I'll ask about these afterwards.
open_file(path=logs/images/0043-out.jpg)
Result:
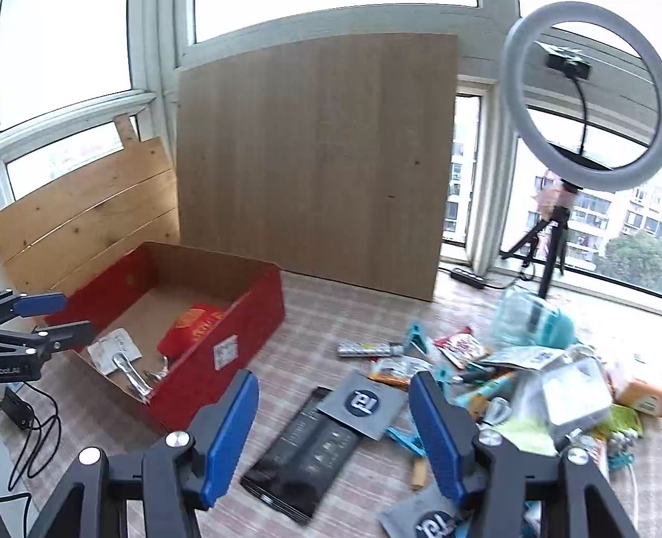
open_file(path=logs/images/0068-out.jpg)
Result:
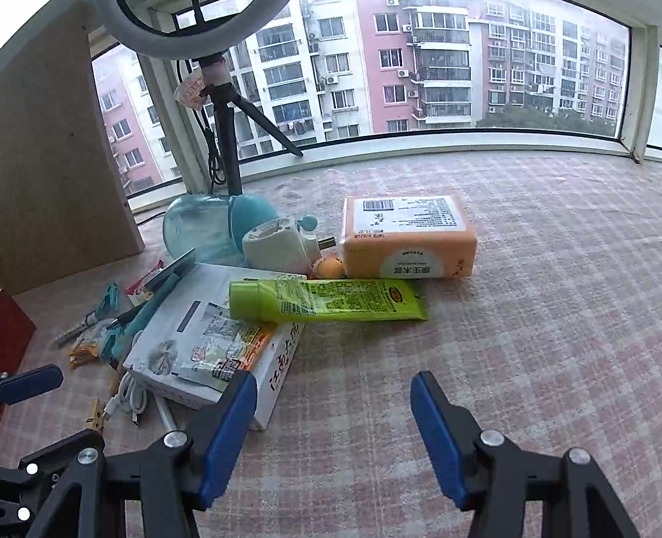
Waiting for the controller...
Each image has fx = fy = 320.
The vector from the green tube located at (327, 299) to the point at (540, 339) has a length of 17 cm.
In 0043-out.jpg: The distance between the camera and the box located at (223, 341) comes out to 33 cm.
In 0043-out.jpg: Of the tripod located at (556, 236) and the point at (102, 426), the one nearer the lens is the point at (102, 426).
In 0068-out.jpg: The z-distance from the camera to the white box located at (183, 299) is 25 cm.
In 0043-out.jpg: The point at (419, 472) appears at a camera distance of 24 cm.
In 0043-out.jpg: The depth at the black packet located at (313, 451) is 27 cm.
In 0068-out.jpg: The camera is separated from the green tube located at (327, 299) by 23 cm.
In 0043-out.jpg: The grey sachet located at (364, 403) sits 31 cm from the camera.
